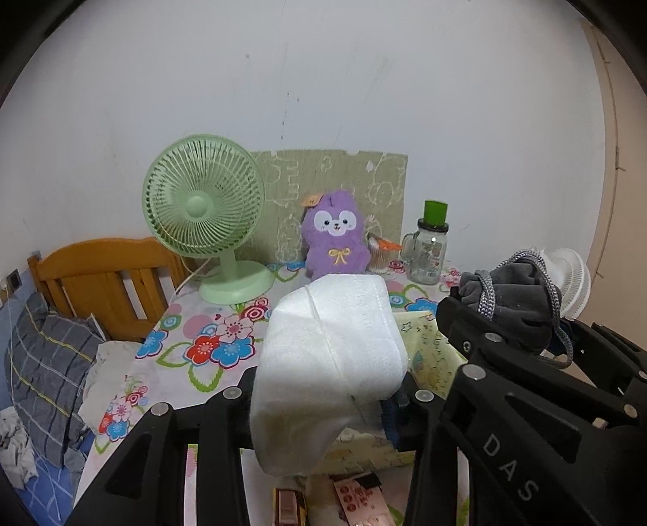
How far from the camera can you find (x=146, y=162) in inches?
18.20

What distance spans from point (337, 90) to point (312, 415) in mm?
608

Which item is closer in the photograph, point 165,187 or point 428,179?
point 165,187

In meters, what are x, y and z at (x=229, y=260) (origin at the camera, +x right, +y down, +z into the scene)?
(-0.204, -0.046, 0.499)

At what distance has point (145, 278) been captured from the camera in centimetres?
59.1

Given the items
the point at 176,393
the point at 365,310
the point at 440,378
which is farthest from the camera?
the point at 176,393

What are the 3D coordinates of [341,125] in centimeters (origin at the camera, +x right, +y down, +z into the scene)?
(3.5, -36.0, 48.9)

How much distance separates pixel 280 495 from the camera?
5.71 inches

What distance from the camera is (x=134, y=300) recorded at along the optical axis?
2.109 ft

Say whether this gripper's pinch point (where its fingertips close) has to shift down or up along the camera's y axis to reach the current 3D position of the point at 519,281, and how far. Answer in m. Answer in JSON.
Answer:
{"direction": "up", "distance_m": 0.035}

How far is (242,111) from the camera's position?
448 millimetres

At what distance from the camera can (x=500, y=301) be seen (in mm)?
95

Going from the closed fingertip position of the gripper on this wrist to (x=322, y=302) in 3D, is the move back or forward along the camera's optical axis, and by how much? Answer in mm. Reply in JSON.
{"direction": "back", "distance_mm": 31}

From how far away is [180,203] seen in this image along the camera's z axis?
325mm

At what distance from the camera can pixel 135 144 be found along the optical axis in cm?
43.1

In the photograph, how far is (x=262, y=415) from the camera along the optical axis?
0.064 metres

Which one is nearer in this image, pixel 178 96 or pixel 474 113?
pixel 178 96

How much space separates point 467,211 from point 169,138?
2.694 feet

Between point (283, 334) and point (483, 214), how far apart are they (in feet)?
2.455

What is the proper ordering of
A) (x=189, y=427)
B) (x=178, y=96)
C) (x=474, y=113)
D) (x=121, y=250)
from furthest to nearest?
(x=121, y=250) > (x=474, y=113) > (x=178, y=96) > (x=189, y=427)

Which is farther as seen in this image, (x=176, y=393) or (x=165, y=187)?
(x=165, y=187)

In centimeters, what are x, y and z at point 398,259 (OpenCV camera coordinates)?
(19.4, -6.2, 65.2)

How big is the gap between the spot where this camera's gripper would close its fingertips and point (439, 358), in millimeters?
182

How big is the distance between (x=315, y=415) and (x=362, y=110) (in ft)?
1.974

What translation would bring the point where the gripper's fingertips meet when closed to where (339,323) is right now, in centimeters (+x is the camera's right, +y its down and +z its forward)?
(0.5, -1.9, -3.8)

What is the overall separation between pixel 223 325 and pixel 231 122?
1.473 feet

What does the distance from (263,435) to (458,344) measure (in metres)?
0.081
